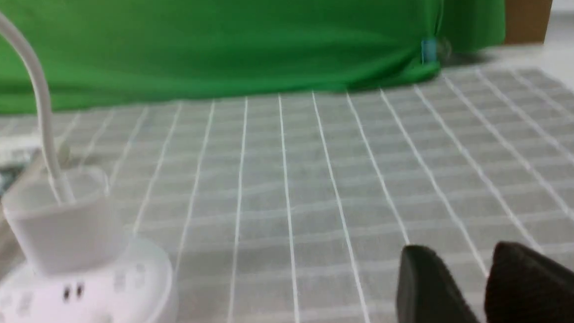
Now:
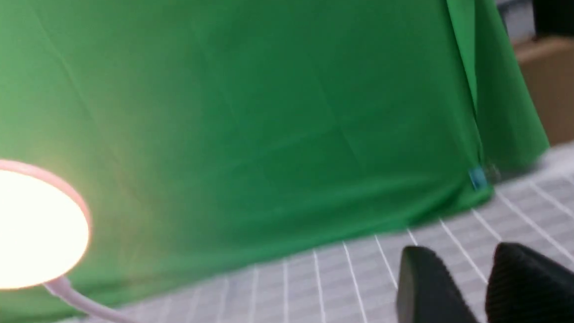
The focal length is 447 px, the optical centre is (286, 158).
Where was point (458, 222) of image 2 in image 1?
[397, 93]
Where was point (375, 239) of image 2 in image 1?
[312, 95]
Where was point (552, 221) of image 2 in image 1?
[488, 104]
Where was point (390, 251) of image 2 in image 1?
[323, 108]
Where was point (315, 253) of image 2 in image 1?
[246, 99]
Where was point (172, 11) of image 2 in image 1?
out of view
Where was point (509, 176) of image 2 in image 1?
[457, 62]
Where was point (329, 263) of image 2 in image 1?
[259, 109]
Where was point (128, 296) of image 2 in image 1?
[32, 107]
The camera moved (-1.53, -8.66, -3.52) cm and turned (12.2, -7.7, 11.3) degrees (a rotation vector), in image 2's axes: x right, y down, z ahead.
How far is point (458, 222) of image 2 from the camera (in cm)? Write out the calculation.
Match in image 1: (397, 93)
Lens distortion: small
With the camera's turn undone = (397, 93) rotated by (-12.2, 7.7, -11.3) degrees = (455, 160)
Disparity in y = 160 - 222 = -62 px
Pixels from centre = 160 - 158 = 2 px
Depth = (focal length * move down - pixels from centre * move ahead) / disparity = (447 * (-8.66) - 2 * (-3.52)) / (-62) = (-3871.02 - (-7.04)) / (-62) = -3863.98 / (-62) = 62.3 cm
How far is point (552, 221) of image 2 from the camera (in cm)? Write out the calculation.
Match in image 1: (488, 104)
Lens distortion: small
With the camera's turn undone = (488, 104) rotated by (-12.2, 7.7, -11.3) degrees = (556, 152)
Disparity in y = 152 - 221 = -69 px
Pixels from centre = 152 - 158 = -6 px
Depth = (focal length * move down - pixels from centre * move ahead) / disparity = (447 * (-8.66) - (-6) * (-3.52)) / (-69) = (-3871.02 - 21.12) / (-69) = -3892.14 / (-69) = 56.4 cm
